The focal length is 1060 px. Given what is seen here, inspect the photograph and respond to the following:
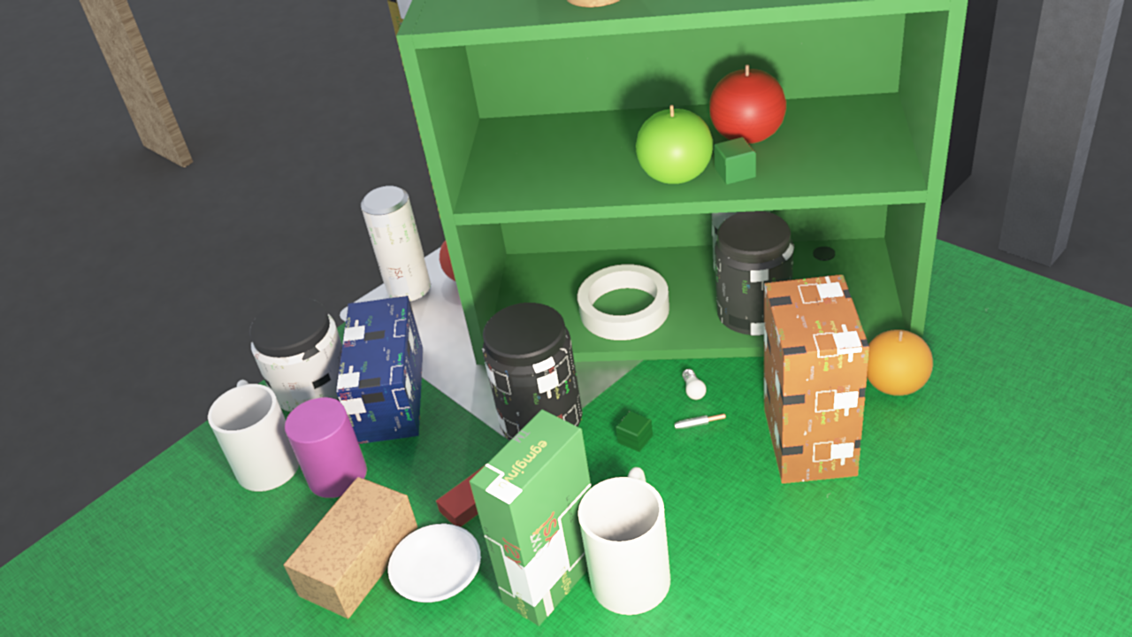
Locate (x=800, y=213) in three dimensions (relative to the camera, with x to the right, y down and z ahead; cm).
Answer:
(26.6, -11.9, 120.4)

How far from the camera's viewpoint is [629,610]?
0.90 m

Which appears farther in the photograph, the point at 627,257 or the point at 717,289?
the point at 627,257

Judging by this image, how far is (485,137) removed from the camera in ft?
3.69

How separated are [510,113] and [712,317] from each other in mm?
309

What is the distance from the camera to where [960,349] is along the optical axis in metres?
1.09

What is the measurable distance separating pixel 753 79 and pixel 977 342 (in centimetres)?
36.0

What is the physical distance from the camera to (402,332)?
3.580 feet

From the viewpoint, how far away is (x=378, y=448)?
1080 millimetres

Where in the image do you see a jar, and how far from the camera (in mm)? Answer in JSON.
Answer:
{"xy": [297, 351], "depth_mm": 1077}

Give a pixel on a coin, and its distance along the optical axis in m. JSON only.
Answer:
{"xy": [823, 253], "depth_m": 1.204}

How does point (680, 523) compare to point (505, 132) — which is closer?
point (680, 523)

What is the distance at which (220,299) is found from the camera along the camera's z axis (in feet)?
9.32

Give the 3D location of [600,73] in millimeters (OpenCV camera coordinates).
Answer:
(35, -255, 1109)

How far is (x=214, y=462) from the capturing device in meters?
1.09

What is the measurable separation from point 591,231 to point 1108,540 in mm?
623

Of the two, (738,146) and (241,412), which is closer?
(738,146)

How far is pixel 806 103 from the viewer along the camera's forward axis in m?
1.10

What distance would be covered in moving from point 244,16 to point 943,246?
3.65 metres
